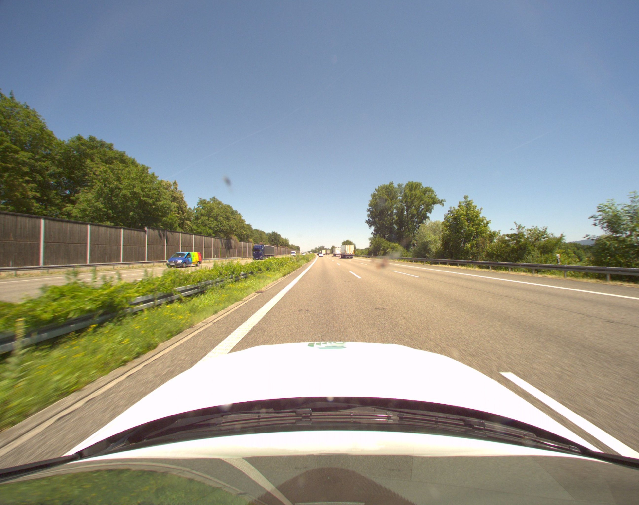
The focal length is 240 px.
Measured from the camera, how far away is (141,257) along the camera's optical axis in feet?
105

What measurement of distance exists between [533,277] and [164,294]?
17.8 meters

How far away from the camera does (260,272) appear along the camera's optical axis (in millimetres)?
14808

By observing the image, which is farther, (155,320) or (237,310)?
(237,310)

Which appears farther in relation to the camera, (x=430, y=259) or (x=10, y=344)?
(x=430, y=259)

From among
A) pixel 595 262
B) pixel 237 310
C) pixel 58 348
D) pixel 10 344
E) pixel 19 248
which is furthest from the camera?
pixel 19 248

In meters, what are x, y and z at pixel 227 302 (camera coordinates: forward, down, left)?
(7.35, 1.56, 2.96)

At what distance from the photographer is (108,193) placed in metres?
28.1

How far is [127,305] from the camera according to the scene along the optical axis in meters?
4.54

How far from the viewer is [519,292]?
8906 millimetres

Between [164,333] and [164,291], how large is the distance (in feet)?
6.59

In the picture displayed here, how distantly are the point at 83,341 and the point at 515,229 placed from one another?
2625cm

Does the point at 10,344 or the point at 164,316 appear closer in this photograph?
the point at 10,344

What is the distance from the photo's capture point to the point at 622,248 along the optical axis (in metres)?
12.9

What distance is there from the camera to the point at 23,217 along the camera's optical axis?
19.4 m

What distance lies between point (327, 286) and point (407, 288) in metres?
3.57

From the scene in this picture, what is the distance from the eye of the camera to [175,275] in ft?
22.4

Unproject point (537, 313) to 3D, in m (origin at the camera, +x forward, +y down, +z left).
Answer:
(5.87, 1.51, -5.24)

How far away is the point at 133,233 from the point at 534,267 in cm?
4093

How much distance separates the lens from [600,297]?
7.80 meters

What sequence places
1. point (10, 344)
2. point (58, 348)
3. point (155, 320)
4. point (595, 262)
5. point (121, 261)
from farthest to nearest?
point (121, 261) > point (595, 262) > point (155, 320) > point (58, 348) > point (10, 344)

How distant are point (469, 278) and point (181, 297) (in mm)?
14626

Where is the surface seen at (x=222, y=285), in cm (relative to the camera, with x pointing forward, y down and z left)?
(917, 130, 390)
